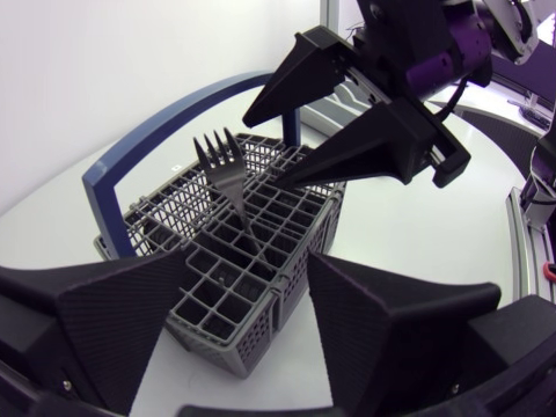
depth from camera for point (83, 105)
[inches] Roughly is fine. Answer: The depth is 18 inches.
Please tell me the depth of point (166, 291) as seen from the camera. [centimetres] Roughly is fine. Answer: Approximately 9 centimetres.
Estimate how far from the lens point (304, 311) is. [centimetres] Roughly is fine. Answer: About 27 centimetres from the camera.
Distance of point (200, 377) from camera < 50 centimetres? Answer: Yep
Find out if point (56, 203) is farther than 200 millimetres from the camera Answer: Yep
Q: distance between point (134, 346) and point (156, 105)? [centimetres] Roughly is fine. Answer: 75 centimetres
